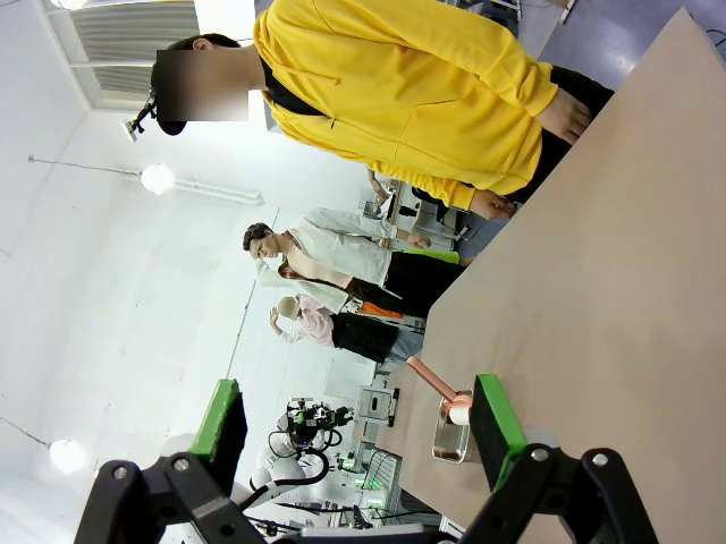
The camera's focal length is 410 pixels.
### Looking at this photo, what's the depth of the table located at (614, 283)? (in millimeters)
That's 408 mm.

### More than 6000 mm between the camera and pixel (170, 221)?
No

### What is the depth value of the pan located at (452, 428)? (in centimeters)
75.5 cm, roughly.

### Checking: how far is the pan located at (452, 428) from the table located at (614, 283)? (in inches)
My estimate is 18.3 in.

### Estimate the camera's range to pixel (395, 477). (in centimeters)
It's roughly 196.0 cm from the lens.

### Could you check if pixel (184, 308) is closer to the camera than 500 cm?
Yes

